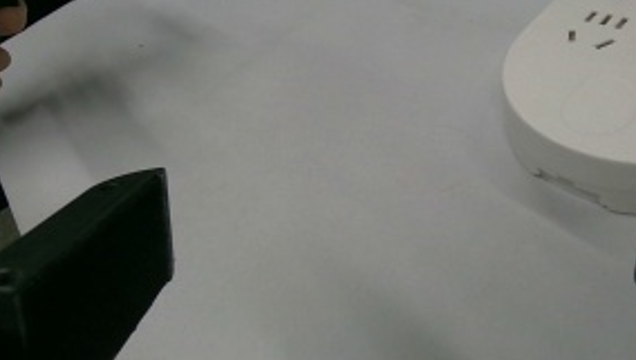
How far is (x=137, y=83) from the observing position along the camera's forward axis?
35.6 centimetres

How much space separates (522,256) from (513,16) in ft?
0.48

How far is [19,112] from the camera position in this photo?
392 mm

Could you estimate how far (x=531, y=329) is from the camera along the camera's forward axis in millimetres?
157

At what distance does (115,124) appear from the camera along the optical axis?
0.33 meters

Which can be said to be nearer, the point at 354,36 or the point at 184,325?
the point at 184,325

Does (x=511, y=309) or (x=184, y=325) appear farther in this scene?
(x=184, y=325)

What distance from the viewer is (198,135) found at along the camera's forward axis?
0.29m

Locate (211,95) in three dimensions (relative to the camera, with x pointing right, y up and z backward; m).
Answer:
(-0.067, 0.055, -0.312)

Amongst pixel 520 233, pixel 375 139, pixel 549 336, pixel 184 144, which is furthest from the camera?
pixel 184 144

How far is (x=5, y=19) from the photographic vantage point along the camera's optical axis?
12.05 inches

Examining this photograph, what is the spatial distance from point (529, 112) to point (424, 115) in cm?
6.6

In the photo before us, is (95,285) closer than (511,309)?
Yes

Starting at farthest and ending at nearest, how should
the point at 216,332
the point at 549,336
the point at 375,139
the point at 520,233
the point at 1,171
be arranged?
1. the point at 1,171
2. the point at 375,139
3. the point at 216,332
4. the point at 520,233
5. the point at 549,336

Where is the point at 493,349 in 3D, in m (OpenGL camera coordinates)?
(0.058, -0.055, -0.159)

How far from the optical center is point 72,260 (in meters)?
0.07

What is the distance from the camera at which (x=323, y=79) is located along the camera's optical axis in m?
0.28

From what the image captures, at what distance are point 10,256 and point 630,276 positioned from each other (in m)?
0.17

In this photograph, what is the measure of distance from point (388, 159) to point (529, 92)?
0.232 feet

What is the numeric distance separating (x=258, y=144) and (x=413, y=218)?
103 mm

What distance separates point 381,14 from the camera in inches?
11.84

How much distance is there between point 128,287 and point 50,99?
1.195 ft

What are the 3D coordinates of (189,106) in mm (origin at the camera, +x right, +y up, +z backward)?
(-81, 48, -315)
